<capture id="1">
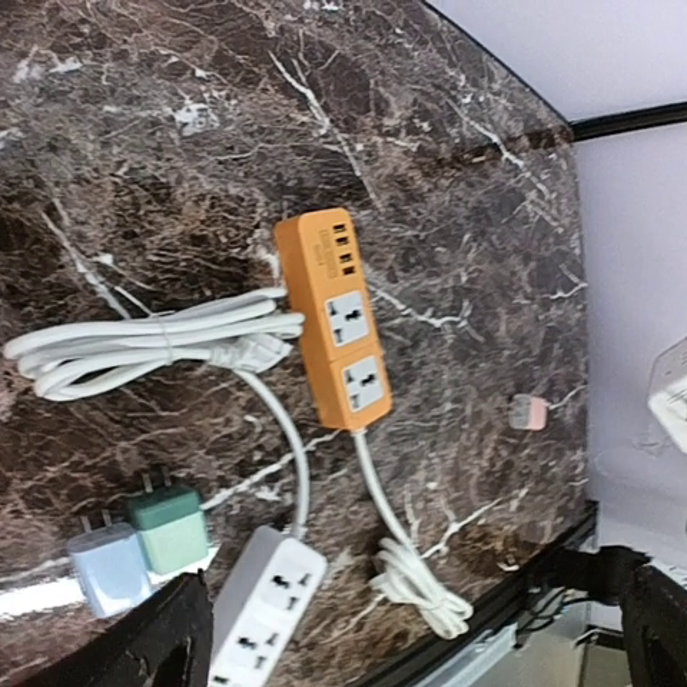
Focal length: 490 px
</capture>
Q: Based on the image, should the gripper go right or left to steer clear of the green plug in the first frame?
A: Right
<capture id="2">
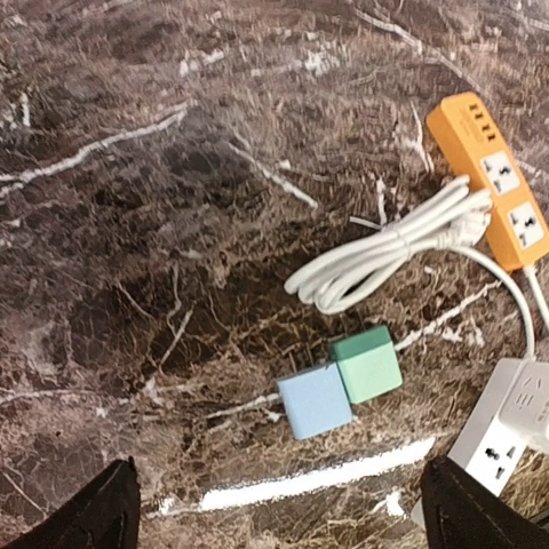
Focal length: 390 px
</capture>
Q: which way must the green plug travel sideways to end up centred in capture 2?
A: Left
